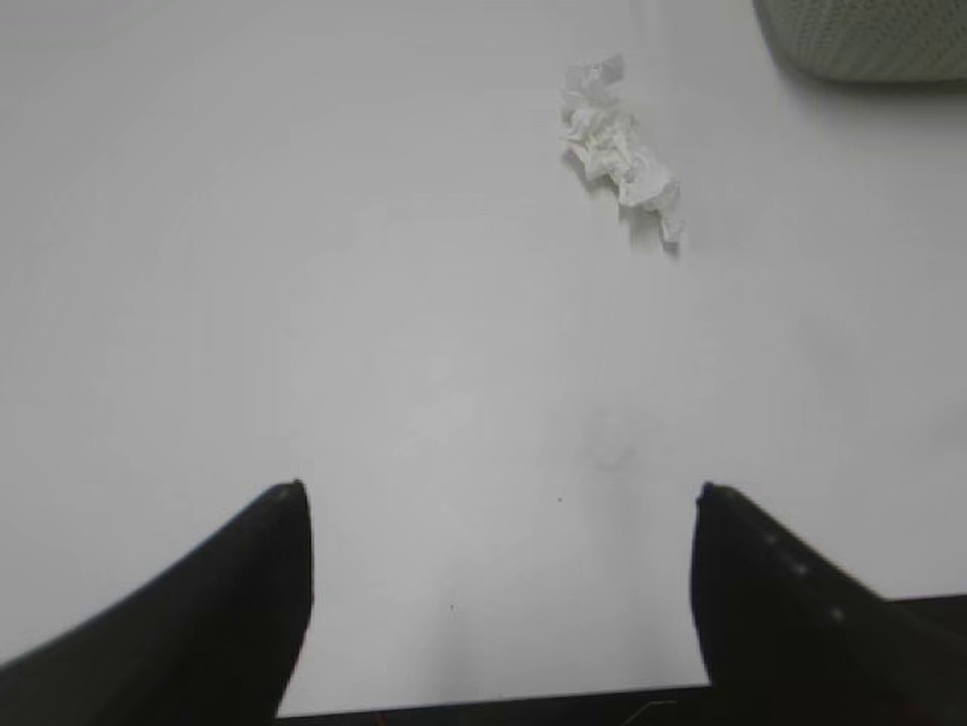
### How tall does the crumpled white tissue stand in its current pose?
Approximately 4.2 cm

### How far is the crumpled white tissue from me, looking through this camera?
Approximately 35.2 cm

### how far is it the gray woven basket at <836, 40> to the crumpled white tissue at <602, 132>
Approximately 10.5 cm

